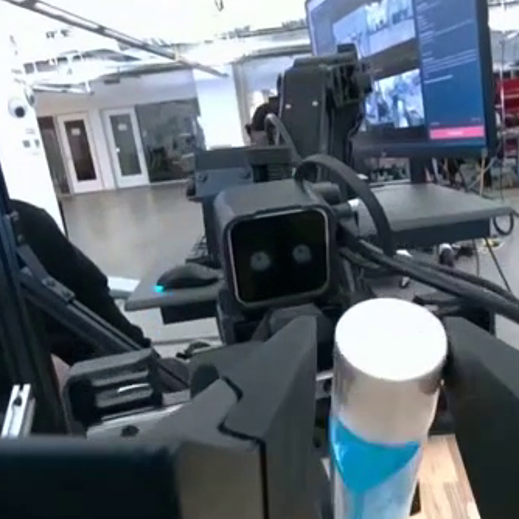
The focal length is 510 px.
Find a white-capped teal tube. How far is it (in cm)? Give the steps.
Location: (390, 342)
Edges: (331, 411), (432, 417)
Apparent size = √((432 − 331)² + (417 − 411)²) = 101 px
Physical size ≈ 2.0 cm
Depth = focal length × physical size ÷ apparent size = 510 × 2.0 ÷ 101 = 10.1 cm
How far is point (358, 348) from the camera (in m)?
0.094
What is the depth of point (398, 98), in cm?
101.5
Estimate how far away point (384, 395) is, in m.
0.092
